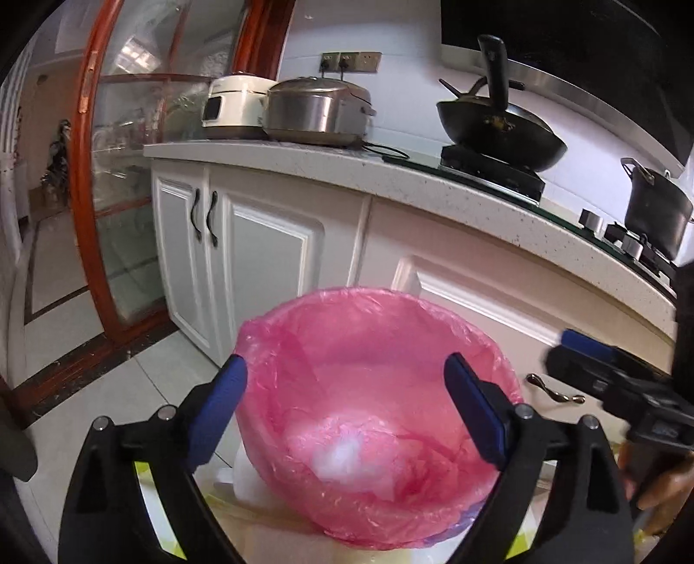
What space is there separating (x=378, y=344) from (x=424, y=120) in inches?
30.31

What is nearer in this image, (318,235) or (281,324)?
(281,324)

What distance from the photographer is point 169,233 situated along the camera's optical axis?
67.3cm

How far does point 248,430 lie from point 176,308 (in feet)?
3.034

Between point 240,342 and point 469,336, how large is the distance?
22.0 centimetres

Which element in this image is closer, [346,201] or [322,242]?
[346,201]

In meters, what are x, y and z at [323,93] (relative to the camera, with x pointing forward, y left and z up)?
(0.532, 0.056, 0.471)

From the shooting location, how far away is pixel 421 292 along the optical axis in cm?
35.6

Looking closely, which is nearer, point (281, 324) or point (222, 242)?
point (281, 324)

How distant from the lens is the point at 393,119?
2.542ft

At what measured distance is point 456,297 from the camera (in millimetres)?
335

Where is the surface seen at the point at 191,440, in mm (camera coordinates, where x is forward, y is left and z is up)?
(63, 48, -48)

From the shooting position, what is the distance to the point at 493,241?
0.276m

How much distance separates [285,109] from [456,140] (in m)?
0.424

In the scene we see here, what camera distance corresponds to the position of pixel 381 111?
78.2 centimetres

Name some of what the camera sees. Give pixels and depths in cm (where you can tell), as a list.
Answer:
- black wok [499,126]: 33.7 cm
- speckled counter [433,181]: 26.8 cm
- trash bin [381,417]
- pink bag [303,346]: 26.4 cm
- steel cooker [316,113]: 56.3 cm
- bin stand white cabinets [269,256]: 48.2 cm

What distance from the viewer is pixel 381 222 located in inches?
13.58

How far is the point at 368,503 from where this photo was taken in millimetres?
104
